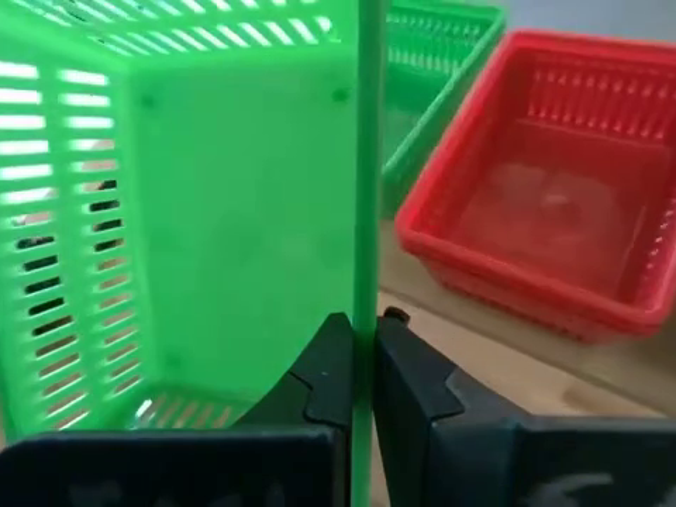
- For point <542, 238> and point <675, 426>, whose distance to the camera is larger?
A) point <675, 426>
B) point <542, 238>
- B
- Which one is more distant from the lens: point <528, 226> or point <204, 395>?
A) point <204, 395>
B) point <528, 226>
- B
- Find the distance between point <510, 155> and point <204, 395>.
A) 24.8 cm
B) 45.2 cm
C) 82.6 cm
- A
- Estimate the distance between the camera and point <164, 51>.
A) 17.5 cm
B) 8.0 cm
- A
- Compute the depth of point <510, 155> in camera coordinates.
A) 31.6 cm
B) 14.8 cm
C) 6.9 cm
D) 3.2 cm
- A
- From this vantage point, how far off is point <406, 258>?
A) 51.3 cm
B) 29.5 cm
- B
